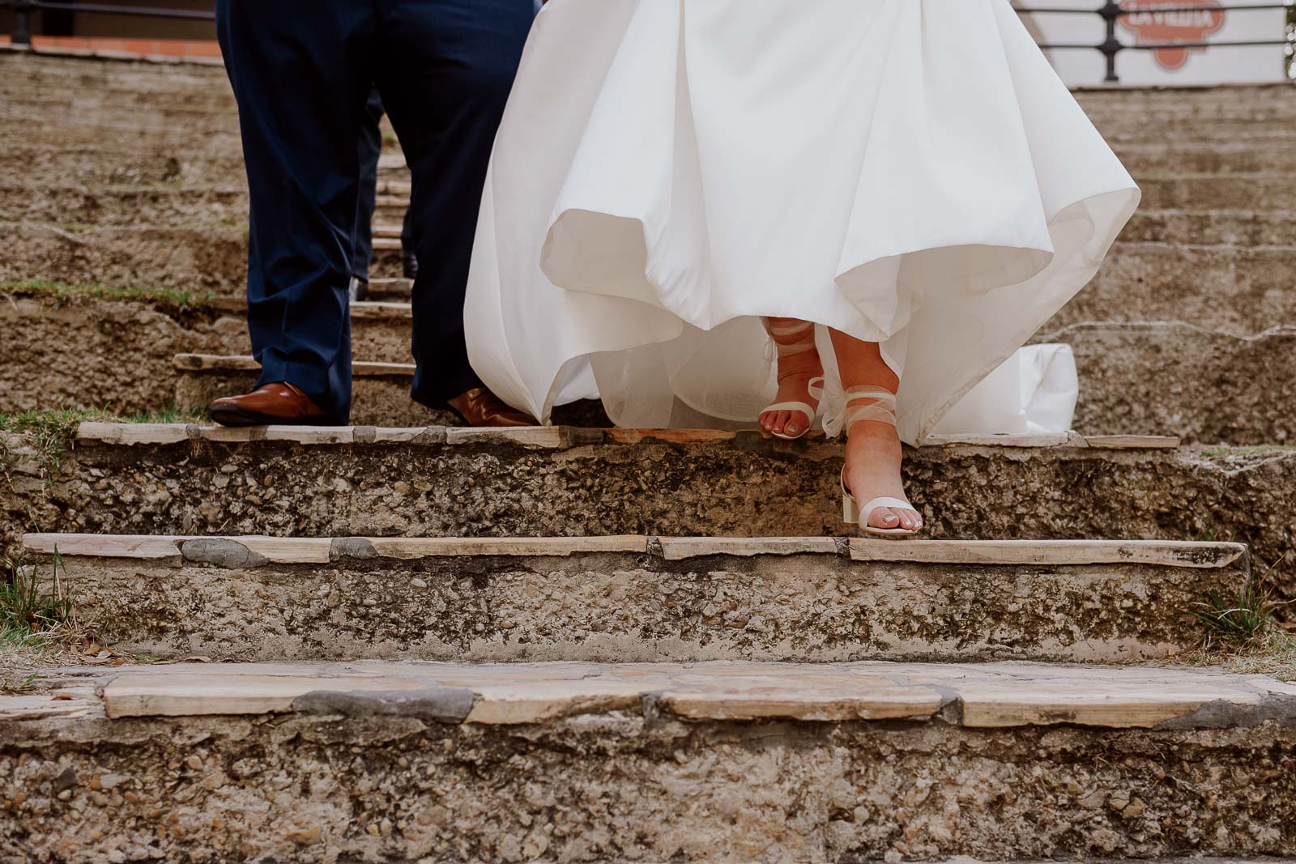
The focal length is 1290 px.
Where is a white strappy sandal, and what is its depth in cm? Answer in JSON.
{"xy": [848, 500], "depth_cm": 237.6}
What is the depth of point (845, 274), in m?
2.231
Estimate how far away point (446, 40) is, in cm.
289.2
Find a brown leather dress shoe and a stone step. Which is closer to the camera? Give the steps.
Brown leather dress shoe: pixel (270, 408), depth ≈ 258.6 cm
Stone step: pixel (632, 592), depth ≈ 223.4 cm
Compare the depths: 223.4 < 258.6
Closer: stone step
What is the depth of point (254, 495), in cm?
243.4
